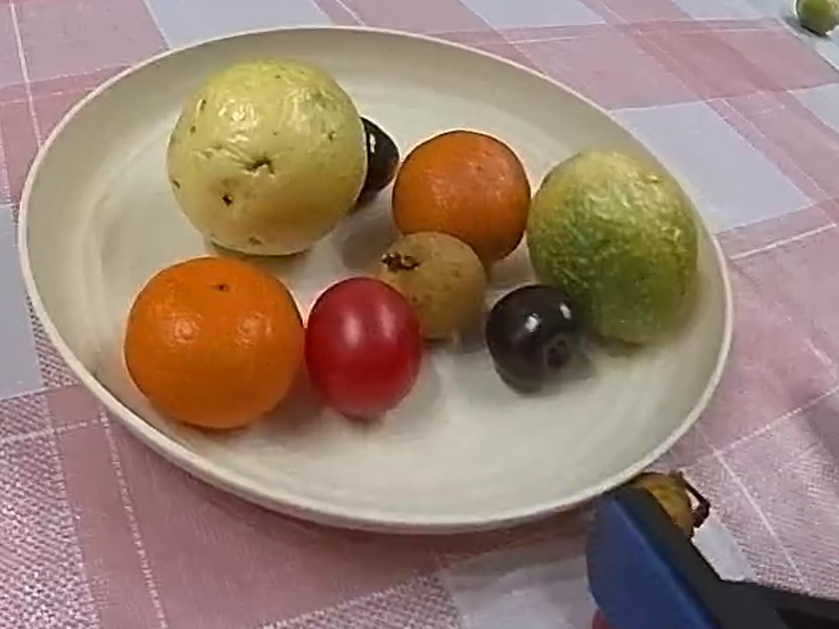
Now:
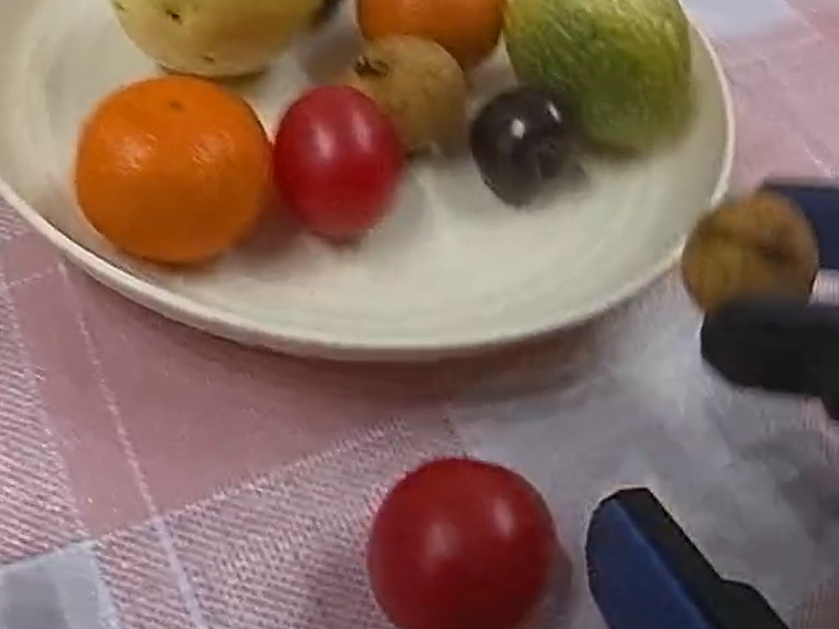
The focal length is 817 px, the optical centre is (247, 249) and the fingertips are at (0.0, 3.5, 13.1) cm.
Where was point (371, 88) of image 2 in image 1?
[398, 281]
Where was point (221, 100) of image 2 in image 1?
[262, 283]
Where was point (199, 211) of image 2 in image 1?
[235, 386]
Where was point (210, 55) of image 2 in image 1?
[256, 237]
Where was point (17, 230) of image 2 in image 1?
[66, 380]
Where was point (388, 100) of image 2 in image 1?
[413, 293]
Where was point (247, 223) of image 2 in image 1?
[277, 398]
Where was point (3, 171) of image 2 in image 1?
[57, 323]
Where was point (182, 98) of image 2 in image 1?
[228, 280]
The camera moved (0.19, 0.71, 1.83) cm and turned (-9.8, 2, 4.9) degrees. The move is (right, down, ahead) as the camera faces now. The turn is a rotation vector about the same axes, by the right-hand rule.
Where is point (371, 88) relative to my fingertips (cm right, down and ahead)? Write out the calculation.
Same point in image 1: (398, 281)
Lens distortion: too large to triangulate
Depth by eye ≈ 17.8 cm
Right of the camera = (x - centre x) * depth / focal length = (371 - 247) * 17.8 / 817 = 2.7 cm
Down from the camera = (y - centre y) * depth / focal length = (88 - 249) * 17.8 / 817 = -3.5 cm
From the fingertips = (right, down, depth) - fingertips = (2.7, -3.5, 17.8) - (0.0, 3.5, 13.1) = (2.7, -7.0, 4.7) cm
Between the fingers? no
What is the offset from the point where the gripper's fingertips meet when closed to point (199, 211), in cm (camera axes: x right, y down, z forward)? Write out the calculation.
Same point in image 1: (235, 386)
Lens distortion: small
Corrected for the turn = (235, 386) rotated by (9.8, -2, -4.9) degrees = (212, 247)
Disparity in y = 247 - 211 = 36 px
Pixels from centre = 247 - 249 = -2 px
Depth = (focal length * move down - pixels from centre * move ahead) / disparity = (817 * 0.71 - (-2) * 1.83) / 36 = (580.07 - (-3.66)) / 36 = 583.73 / 36 = 16.2 cm
Right of the camera = (x - centre x) * depth / focal length = (199 - 247) * 16.2 / 817 = -1.0 cm
Down from the camera = (y - centre y) * depth / focal length = (211 - 249) * 16.2 / 817 = -0.8 cm
From the fingertips = (right, down, depth) - fingertips = (-1.0, -0.8, 16.2) - (0.0, 3.5, 13.1) = (-1.0, -4.3, 3.1) cm
Between the fingers? no
